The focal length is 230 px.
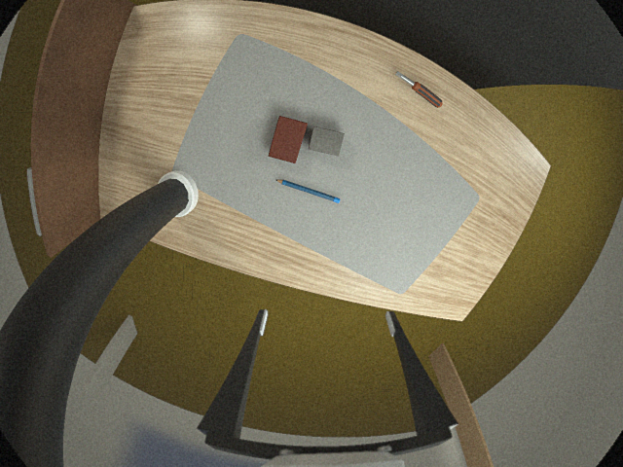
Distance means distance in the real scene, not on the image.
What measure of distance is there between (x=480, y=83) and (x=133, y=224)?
1.176 metres

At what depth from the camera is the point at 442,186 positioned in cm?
39.1

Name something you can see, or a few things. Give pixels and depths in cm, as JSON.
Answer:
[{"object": "pencil", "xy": [310, 191], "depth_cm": 39.0}, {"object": "block", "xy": [326, 141], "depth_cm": 33.6}, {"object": "screwdriver", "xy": [421, 90], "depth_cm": 30.1}]

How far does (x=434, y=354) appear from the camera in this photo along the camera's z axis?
1.780 metres

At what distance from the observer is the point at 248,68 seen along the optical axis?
0.302 metres

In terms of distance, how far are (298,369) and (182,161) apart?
6.704 feet

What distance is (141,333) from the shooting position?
5.740ft

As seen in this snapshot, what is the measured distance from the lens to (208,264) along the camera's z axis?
1.347 meters

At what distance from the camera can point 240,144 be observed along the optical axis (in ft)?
1.183

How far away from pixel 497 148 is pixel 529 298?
2.464 metres

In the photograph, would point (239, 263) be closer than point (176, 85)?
No

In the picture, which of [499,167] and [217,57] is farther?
[499,167]

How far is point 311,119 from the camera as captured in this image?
344 mm

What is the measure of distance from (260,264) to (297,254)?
0.269 feet

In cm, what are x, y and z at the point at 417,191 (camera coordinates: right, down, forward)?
(20.0, -8.0, 39.7)

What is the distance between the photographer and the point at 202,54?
284mm

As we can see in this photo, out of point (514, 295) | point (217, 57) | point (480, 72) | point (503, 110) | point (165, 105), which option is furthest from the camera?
point (514, 295)

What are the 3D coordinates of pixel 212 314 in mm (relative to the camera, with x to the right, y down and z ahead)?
(-749, 616, 1551)
